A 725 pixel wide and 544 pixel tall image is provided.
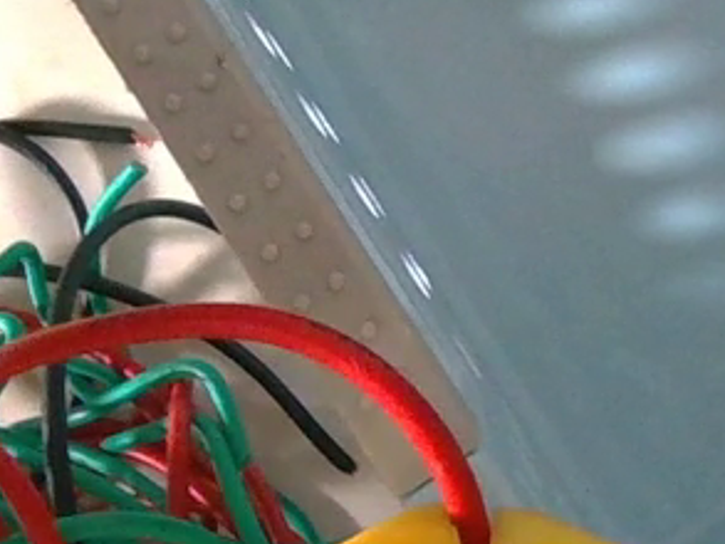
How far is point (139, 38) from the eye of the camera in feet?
0.349

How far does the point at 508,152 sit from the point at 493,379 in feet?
0.143

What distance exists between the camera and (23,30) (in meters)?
0.189

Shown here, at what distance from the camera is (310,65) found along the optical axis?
18.5cm

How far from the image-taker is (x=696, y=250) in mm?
184

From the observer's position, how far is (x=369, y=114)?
186mm

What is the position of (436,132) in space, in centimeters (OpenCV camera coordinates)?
(1.4, -2.7, 18.6)

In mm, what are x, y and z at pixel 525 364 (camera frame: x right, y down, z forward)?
(32, 18, 187)

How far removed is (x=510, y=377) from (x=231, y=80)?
0.099m

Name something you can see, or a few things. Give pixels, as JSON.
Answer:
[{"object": "red cable", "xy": [241, 320]}]

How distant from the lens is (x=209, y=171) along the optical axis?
0.352 feet

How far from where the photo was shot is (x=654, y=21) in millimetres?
182

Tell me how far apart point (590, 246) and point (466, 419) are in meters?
0.086

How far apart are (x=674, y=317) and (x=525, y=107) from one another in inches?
1.97

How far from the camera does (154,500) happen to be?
0.560ft
